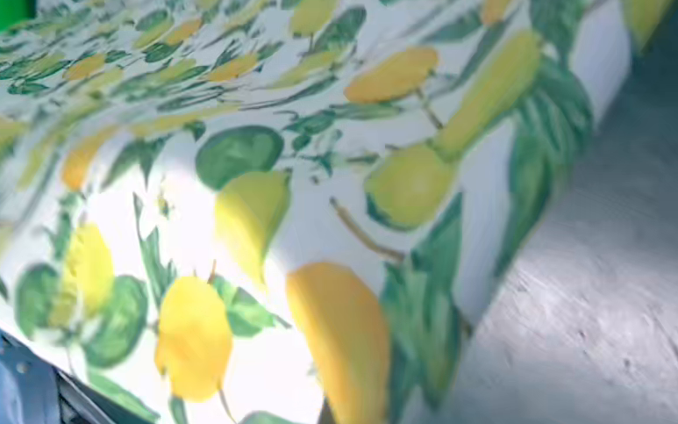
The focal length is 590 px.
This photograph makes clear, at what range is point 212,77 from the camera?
0.185m

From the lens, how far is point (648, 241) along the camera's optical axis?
0.707ft

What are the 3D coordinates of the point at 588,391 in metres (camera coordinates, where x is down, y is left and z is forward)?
(0.063, -0.099, 0.253)

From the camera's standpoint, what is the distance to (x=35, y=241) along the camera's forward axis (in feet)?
0.613

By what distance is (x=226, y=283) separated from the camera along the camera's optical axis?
138 millimetres

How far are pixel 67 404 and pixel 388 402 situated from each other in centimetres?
69.3

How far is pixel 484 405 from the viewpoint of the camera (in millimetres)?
292

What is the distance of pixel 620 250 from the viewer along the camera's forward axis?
0.735 feet

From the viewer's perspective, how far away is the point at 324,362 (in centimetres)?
8.7

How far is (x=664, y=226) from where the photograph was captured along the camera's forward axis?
8.27 inches

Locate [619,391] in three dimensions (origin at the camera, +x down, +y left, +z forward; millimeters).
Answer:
(61, -108, 243)

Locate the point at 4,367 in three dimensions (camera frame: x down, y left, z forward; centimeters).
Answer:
(14.8, 36.3, 70.2)

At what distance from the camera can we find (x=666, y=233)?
0.210 meters
